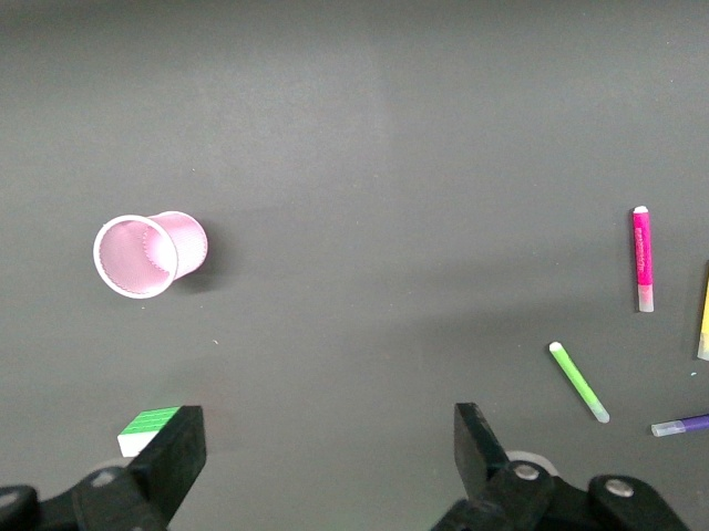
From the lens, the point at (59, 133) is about 520 mm away.
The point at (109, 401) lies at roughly 593 mm from the camera.
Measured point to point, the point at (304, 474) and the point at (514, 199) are 466 mm apart.
